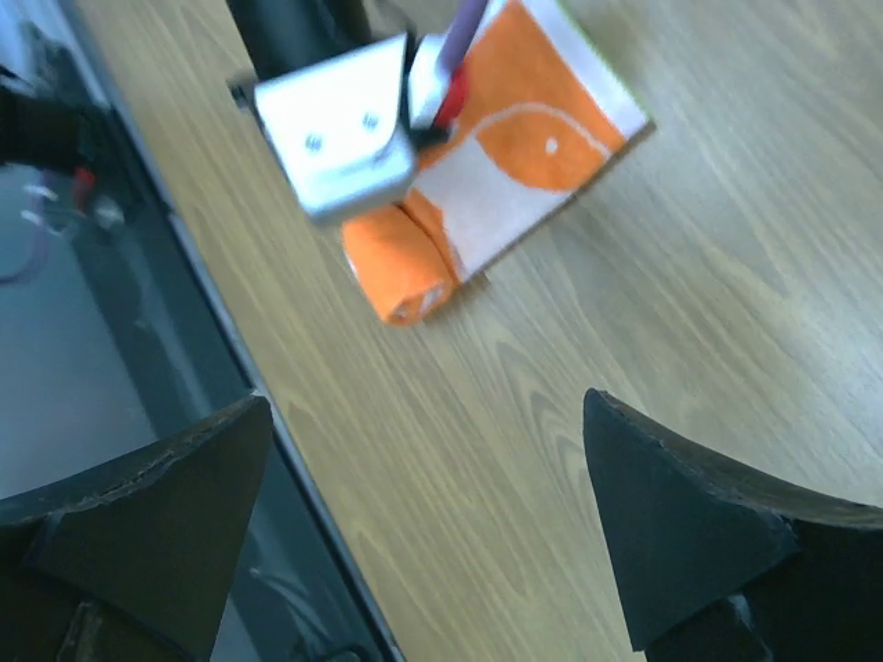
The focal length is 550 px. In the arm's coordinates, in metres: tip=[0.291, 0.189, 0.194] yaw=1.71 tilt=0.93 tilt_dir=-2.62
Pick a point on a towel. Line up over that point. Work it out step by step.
Towel: pixel (547, 116)
Going straight down, the gripper lands at: (576, 358)
Offset right in the picture ~ -0.012 m
Offset up in the picture ~ 0.133 m
Picture right, in the arm's axes = (cos(yaw), sin(yaw)) = (cos(1.71), sin(1.71)) = (-0.139, 0.990)
Picture up, in the arm's axes = (-sin(yaw), cos(yaw)) = (-0.990, -0.139)
Move = offset right * picture right + offset up * picture up = -0.012 * (-0.139, 0.990) + 0.133 * (-0.990, -0.139) = (-0.130, -0.030) m
Target = tip + move = (0.291, 0.189) + (-0.130, -0.030) = (0.161, 0.159) m
Distance to move = sqrt((-0.130)**2 + (-0.030)**2) = 0.133 m
Lined up already (within 0.02 m)? 0.133 >= 0.02, so no
